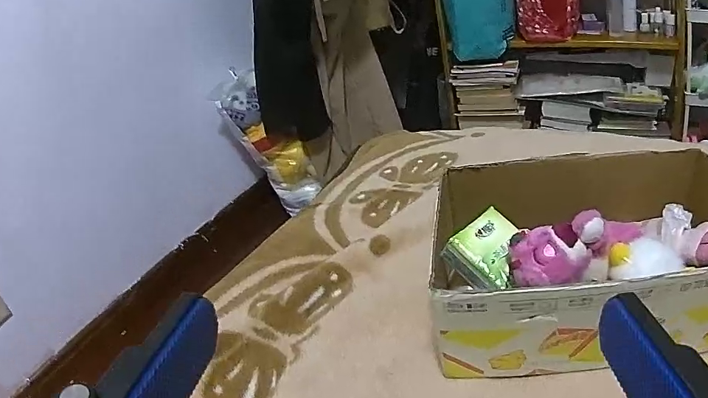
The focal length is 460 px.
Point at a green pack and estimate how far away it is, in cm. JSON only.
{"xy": [481, 245], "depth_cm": 32.0}
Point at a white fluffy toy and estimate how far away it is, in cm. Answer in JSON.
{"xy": [646, 256], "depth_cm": 28.3}
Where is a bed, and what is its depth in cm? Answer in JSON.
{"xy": [342, 384], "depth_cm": 34.1}
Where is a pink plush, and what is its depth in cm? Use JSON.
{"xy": [552, 249], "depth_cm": 27.3}
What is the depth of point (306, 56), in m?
1.177
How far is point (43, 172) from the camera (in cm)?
81.2
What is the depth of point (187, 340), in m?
0.087
